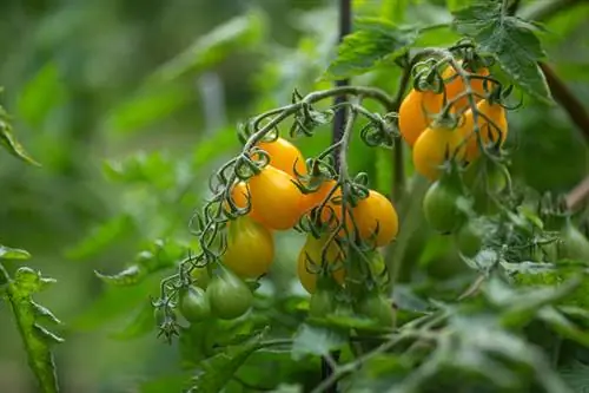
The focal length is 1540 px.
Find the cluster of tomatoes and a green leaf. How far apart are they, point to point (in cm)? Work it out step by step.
Cluster of tomatoes: at (283, 213), depth ≈ 67.3 cm
Green leaf: at (213, 46), depth ≈ 112.4 cm
Offset in the image plane ≈ 12.9 cm
Depth offset = 112.4 - 67.3 = 45.1 cm
Total distance = √(offset in the image plane² + depth offset²) = √(12.9² + 45.1²) = 46.9 cm
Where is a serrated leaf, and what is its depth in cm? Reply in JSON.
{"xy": [370, 47], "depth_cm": 74.2}
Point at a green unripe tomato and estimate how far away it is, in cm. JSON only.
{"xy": [194, 305], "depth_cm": 66.4}
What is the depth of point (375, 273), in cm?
66.2
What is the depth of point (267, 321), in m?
0.781
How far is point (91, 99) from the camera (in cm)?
155.0
